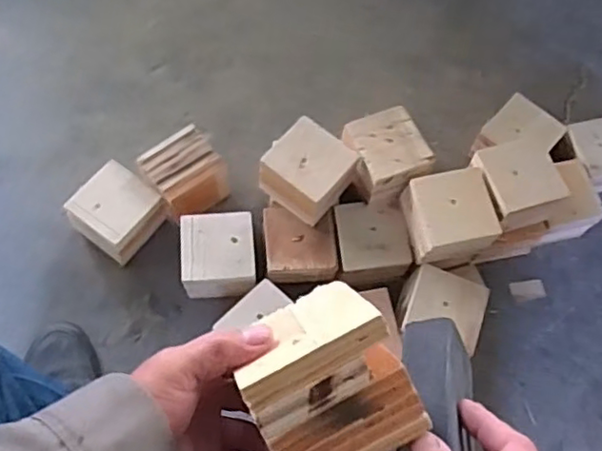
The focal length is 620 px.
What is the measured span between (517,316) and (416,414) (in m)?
0.548

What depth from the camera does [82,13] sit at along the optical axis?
1.082 m

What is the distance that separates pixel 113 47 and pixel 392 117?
0.512m

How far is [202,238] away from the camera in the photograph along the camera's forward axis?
2.624 ft

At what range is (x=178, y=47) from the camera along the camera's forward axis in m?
1.043

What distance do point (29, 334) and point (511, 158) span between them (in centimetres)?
67.2

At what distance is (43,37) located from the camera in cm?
105.5

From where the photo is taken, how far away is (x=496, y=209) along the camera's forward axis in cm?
76.7

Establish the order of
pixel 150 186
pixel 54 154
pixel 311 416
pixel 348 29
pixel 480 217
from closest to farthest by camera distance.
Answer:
pixel 311 416
pixel 480 217
pixel 150 186
pixel 54 154
pixel 348 29

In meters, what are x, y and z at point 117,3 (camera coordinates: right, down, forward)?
(-0.321, -0.389, 1.093)

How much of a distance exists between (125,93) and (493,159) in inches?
22.98

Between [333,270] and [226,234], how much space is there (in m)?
0.147

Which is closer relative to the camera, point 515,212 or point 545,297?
point 515,212

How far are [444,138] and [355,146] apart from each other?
0.246 metres

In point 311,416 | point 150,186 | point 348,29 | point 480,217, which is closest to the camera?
point 311,416

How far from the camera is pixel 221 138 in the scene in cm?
97.8

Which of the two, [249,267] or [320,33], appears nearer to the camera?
[249,267]

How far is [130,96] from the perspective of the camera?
1.003m

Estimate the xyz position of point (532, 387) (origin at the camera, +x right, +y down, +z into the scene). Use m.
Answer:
(0.306, 0.214, 0.825)

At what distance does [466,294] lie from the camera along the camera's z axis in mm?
792

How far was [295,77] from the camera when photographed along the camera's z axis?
1027mm

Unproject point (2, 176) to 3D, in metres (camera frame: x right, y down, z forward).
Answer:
(-0.445, -0.073, 0.931)

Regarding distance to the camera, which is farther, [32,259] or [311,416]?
[32,259]
